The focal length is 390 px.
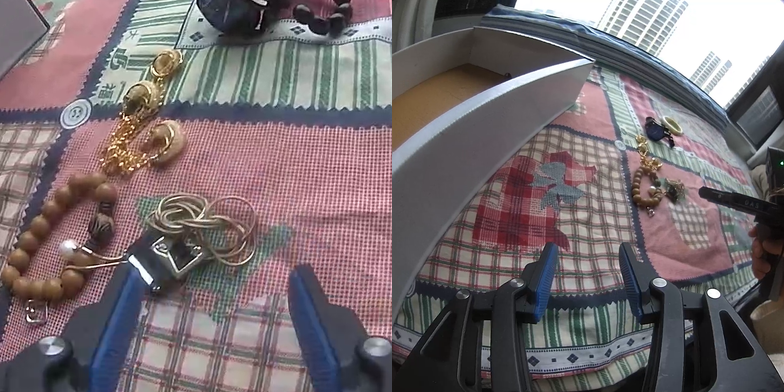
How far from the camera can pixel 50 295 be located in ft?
0.604

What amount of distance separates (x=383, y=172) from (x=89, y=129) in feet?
0.560

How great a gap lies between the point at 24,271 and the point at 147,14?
20.3 centimetres

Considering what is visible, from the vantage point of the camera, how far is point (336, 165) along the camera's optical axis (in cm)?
17.3

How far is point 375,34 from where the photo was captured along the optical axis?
0.192 metres

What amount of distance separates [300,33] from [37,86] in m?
0.196

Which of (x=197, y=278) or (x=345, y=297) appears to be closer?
(x=345, y=297)

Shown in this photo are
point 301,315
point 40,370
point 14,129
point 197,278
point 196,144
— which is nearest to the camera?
point 40,370

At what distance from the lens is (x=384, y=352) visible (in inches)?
2.83

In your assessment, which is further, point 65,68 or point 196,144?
point 65,68

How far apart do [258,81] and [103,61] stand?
11.7cm

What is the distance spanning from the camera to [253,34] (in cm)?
22.5

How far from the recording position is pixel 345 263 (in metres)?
0.152

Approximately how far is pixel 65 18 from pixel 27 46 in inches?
1.69

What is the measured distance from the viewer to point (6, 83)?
288 millimetres

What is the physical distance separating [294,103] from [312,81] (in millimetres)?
18

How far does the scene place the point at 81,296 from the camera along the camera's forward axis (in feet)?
0.605

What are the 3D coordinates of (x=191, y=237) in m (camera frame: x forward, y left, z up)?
(0.177, 0.002, -0.019)

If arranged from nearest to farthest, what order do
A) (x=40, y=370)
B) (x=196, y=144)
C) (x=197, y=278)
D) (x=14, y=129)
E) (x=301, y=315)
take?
1. (x=40, y=370)
2. (x=301, y=315)
3. (x=197, y=278)
4. (x=196, y=144)
5. (x=14, y=129)

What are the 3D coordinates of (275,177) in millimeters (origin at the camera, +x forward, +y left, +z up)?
(180, -38, 8)

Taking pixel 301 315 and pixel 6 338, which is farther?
pixel 6 338

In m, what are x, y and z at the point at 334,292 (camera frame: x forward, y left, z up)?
(0.149, -0.057, -0.041)

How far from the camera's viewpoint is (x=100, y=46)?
0.268 m
